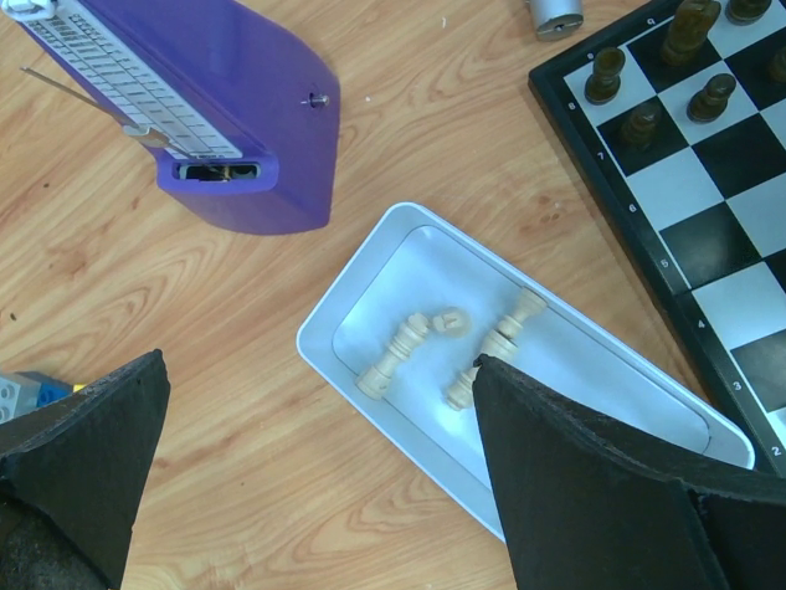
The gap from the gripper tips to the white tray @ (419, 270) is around 0.182 m.
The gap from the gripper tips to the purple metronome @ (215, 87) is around 0.153 m.
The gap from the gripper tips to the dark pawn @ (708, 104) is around 0.235 m.
